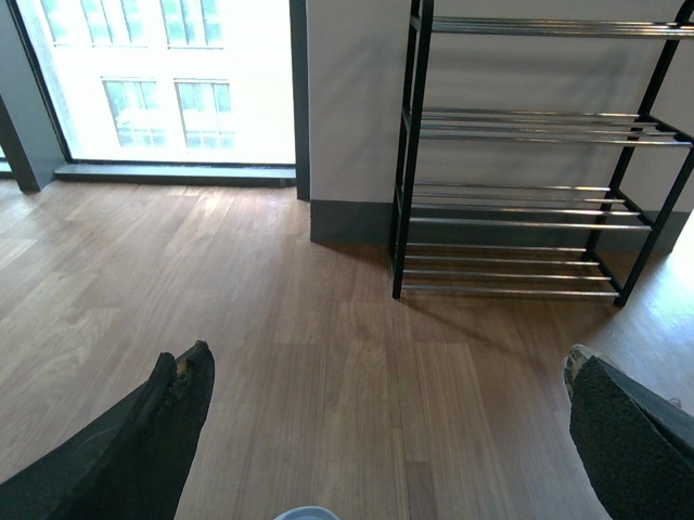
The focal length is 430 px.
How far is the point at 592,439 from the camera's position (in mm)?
87

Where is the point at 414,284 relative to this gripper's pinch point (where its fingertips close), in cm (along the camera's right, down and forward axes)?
(14.2, 2.2, 86.2)

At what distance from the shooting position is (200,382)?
0.296 feet

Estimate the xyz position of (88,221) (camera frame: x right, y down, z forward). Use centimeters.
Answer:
(-73.7, -12.3, 122.3)

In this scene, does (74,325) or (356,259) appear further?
(356,259)

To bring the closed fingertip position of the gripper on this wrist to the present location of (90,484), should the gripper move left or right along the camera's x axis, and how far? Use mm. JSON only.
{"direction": "left", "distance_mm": 44}

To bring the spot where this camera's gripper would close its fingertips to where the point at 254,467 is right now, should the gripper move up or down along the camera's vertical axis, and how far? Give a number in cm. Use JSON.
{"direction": "down", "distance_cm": 26.2}

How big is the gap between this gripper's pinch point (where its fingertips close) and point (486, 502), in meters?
0.571

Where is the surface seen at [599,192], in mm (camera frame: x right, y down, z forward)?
(596, -171, 1015)

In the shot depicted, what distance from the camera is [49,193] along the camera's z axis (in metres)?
1.402

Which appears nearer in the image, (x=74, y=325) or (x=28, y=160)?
(x=74, y=325)

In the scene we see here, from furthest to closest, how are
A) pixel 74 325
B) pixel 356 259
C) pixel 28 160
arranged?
pixel 28 160
pixel 356 259
pixel 74 325

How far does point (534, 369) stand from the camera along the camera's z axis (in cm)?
75.1

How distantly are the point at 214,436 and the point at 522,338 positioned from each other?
570 millimetres

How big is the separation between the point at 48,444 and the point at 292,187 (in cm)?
101.5

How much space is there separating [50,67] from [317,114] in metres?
1.079

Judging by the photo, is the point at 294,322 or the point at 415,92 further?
the point at 294,322

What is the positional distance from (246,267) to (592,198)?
84.2 cm

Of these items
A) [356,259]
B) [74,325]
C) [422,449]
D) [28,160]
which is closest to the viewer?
[422,449]

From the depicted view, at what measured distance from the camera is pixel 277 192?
1417 millimetres

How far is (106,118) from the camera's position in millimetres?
1516

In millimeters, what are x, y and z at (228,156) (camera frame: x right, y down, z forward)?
(-435, -397, 1585)

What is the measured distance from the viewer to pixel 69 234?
1.159 metres

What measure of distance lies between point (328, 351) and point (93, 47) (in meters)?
1.327

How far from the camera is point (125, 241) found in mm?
1129

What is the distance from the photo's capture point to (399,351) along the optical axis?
2.572ft

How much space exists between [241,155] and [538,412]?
51.19 inches
